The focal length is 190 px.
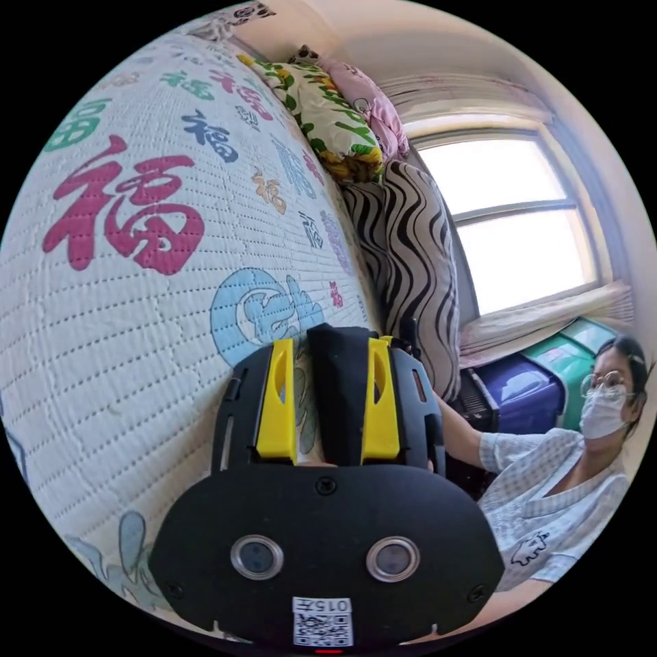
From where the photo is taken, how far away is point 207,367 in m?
0.086

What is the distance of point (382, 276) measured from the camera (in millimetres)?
701

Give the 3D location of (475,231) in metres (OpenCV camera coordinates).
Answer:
(0.923, -0.655, 0.910)

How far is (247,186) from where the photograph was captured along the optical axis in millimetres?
140

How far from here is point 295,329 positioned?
0.168 m

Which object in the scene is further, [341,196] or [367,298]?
[341,196]

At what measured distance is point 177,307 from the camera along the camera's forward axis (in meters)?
0.076

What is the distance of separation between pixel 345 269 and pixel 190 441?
1.190ft

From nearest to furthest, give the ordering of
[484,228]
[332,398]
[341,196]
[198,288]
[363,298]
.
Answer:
[198,288] < [332,398] < [363,298] < [341,196] < [484,228]

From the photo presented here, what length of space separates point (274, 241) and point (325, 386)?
142 millimetres

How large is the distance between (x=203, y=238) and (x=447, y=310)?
61.9 centimetres

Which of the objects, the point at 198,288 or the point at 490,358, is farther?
the point at 490,358

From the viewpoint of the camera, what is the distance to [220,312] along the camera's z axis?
100 mm

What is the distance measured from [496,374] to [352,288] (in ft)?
2.438

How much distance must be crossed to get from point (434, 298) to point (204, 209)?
22.43 inches

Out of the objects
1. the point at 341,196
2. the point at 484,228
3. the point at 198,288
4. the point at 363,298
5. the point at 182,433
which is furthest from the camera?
the point at 484,228

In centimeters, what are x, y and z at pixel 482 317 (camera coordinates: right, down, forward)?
(79.1, -8.8, 81.1)

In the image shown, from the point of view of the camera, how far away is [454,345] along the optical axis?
1.806 ft

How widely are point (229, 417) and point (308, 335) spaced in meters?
0.112

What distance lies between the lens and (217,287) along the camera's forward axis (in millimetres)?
101

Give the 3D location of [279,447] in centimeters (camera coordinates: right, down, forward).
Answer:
(-1.8, 4.1, 6.2)

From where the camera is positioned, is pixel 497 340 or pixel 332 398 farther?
pixel 497 340

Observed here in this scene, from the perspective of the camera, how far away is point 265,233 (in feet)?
0.506
